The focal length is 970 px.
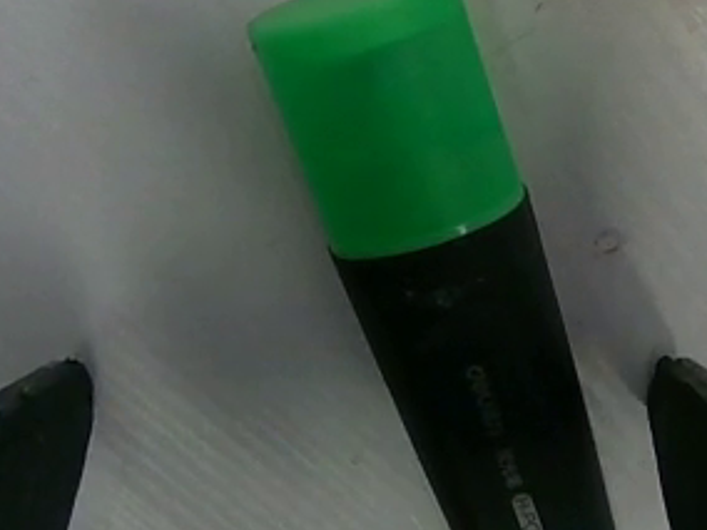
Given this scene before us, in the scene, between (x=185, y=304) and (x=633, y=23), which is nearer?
(x=633, y=23)

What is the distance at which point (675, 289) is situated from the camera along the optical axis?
142 mm

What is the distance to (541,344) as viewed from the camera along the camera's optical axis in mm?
133

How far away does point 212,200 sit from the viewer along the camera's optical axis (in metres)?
0.14

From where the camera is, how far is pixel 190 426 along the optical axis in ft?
0.52

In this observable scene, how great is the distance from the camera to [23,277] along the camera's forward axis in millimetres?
150

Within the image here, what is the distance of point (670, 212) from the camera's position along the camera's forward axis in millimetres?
137

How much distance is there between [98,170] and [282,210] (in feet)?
0.09

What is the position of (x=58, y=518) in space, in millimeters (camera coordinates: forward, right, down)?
(149, -44, 38)

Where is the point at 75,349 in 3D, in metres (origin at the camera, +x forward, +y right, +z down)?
(0.155, -0.043, 0.013)

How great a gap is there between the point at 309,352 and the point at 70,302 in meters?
0.04

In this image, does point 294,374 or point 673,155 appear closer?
point 673,155

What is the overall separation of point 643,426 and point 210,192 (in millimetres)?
77

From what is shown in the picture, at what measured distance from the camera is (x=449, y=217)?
0.400 ft

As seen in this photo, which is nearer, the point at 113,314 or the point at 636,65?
the point at 636,65

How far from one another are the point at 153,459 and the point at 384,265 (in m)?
0.06

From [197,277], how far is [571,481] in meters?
0.06

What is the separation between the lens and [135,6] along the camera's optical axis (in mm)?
131

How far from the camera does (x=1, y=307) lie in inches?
6.00

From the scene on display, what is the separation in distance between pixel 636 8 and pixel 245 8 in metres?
0.05

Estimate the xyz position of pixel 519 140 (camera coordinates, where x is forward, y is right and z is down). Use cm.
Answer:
(13.5, 2.3, -1.8)
